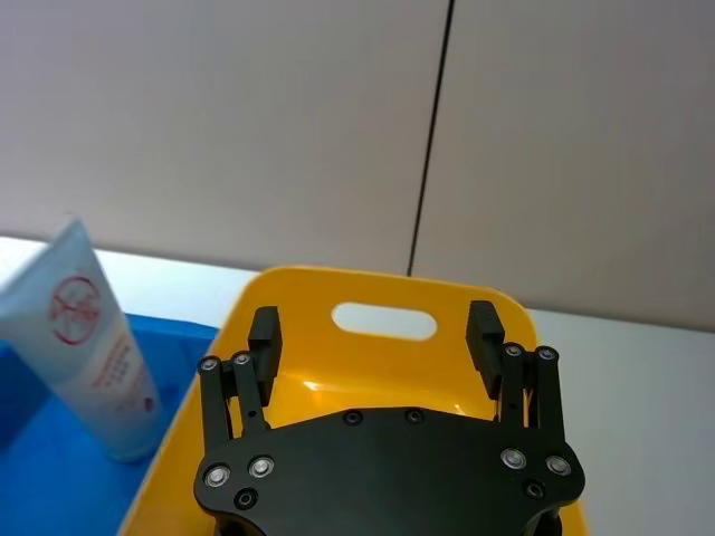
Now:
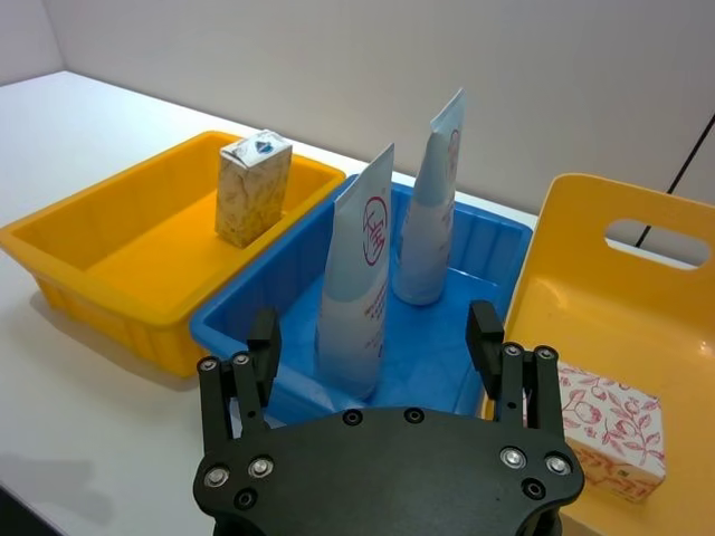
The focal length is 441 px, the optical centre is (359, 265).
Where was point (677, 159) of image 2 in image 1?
[412, 204]
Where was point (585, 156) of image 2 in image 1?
[327, 212]
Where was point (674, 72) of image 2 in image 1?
[377, 122]
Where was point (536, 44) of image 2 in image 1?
[233, 105]
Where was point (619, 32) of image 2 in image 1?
[311, 87]
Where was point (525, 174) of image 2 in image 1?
[276, 238]
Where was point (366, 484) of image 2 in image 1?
on the gripper
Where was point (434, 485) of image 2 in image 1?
on the gripper
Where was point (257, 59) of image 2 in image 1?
out of view
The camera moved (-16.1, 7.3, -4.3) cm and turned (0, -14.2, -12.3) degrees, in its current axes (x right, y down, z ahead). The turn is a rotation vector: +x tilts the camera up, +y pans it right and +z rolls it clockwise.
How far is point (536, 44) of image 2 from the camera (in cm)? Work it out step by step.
In image 1: (233, 105)
Lens distortion: small
With the camera's turn undone = (233, 105) rotated by (0, 14.2, 12.3) degrees = (380, 99)
Parallax in x = 380 - 536 = -156 px
Pixels from centre = 380 - 359 = 21 px
Depth = (focal length * move right - pixels from centre * move ahead) / parallax = (441 * (-16.1) - 21 * (-4.3)) / (-156) = (-7100.1 - (-90.3)) / (-156) = -7009.8 / (-156) = 44.9 cm
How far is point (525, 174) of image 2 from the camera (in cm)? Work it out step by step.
In image 1: (276, 238)
Lens distortion: small
With the camera's turn undone = (276, 238) rotated by (0, 14.2, 12.3) degrees = (393, 233)
Parallax in x = 393 - 525 = -132 px
Pixels from centre = 393 - 359 = 34 px
Depth = (focal length * move right - pixels from centre * move ahead) / parallax = (441 * (-16.1) - 34 * (-4.3)) / (-132) = (-7100.1 - (-146.2)) / (-132) = -6953.9 / (-132) = 52.7 cm
